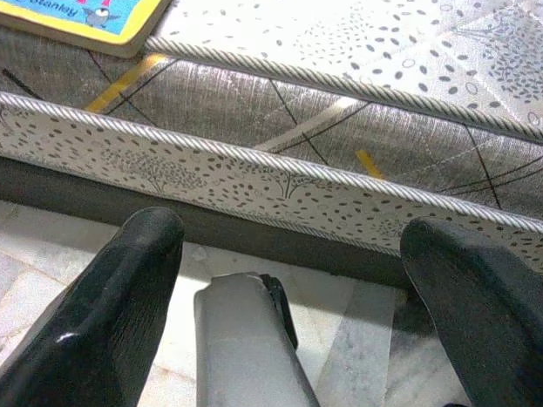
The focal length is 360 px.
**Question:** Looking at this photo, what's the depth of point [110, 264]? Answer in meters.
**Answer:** 0.067 metres

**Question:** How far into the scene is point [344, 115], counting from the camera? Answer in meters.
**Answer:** 0.260 metres

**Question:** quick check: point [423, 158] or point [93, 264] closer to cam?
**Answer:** point [93, 264]

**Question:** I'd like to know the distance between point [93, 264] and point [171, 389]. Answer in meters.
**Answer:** 0.576 metres

